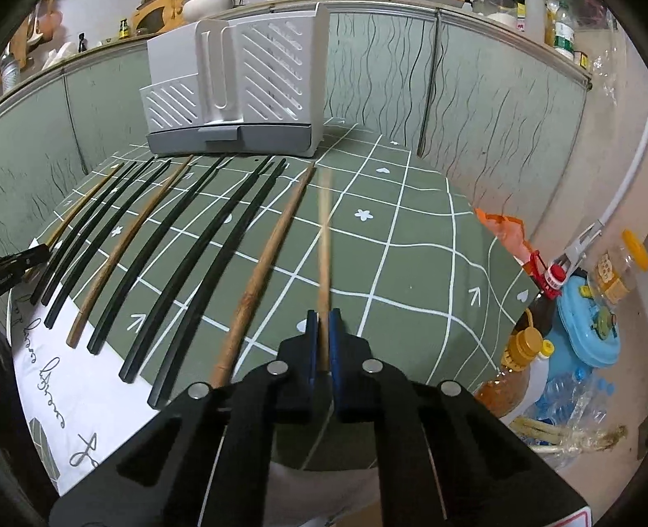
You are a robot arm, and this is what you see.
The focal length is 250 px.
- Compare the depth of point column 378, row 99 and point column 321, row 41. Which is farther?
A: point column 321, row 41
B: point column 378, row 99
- B
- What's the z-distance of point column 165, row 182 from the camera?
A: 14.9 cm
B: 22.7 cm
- B
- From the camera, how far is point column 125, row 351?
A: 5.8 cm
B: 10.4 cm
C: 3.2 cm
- B
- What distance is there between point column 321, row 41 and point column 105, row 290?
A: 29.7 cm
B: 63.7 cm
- A
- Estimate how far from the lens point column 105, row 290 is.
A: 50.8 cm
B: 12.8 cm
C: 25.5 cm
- B
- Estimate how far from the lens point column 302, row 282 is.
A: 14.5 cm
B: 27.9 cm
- A
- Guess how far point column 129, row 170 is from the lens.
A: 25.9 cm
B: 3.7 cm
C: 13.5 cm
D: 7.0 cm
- A
